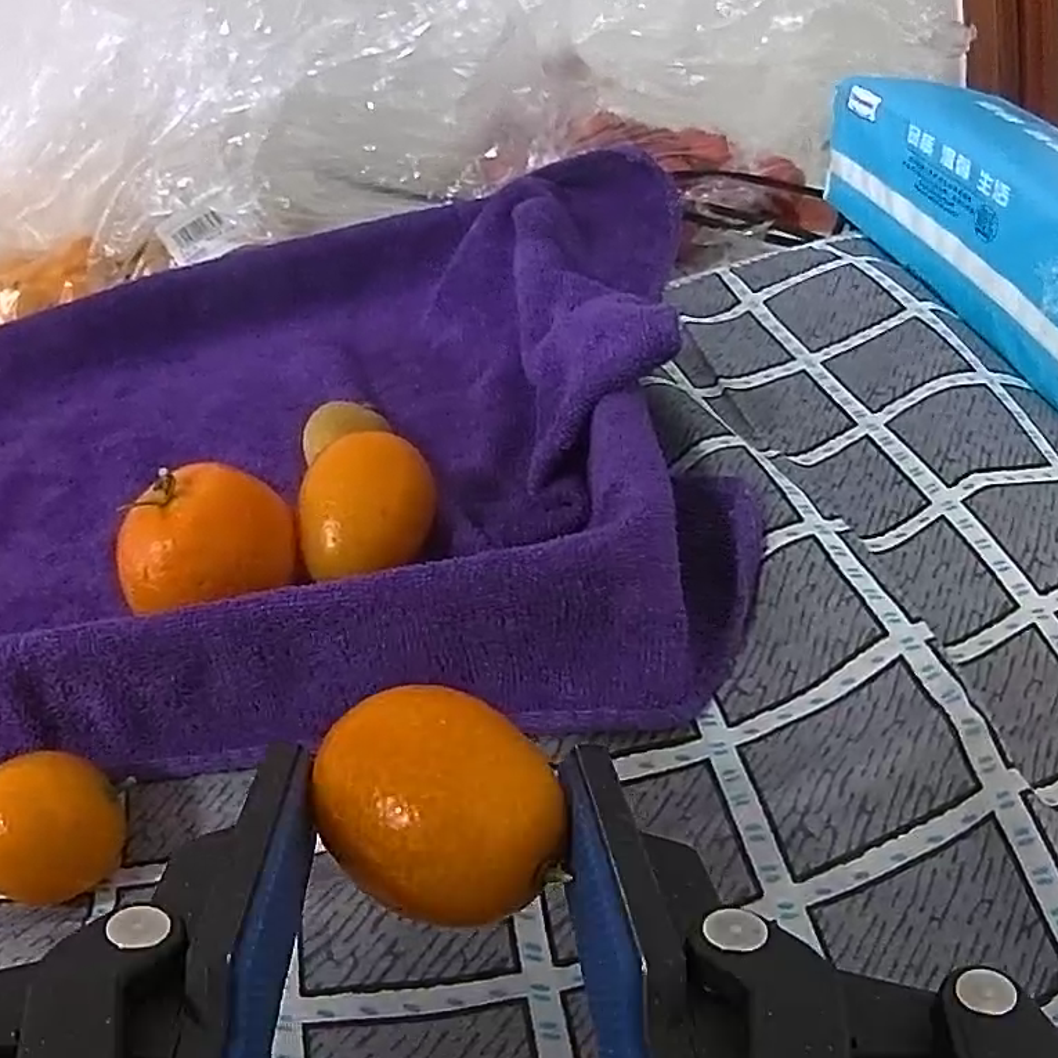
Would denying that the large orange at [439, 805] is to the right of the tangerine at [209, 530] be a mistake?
yes
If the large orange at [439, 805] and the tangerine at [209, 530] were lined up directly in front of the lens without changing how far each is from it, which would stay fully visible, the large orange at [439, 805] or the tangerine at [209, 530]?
the large orange
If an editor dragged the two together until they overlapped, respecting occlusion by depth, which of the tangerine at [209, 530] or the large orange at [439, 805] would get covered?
the tangerine
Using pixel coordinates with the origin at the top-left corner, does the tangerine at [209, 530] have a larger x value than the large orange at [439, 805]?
no
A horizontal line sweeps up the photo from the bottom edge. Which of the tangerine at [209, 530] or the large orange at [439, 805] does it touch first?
the large orange
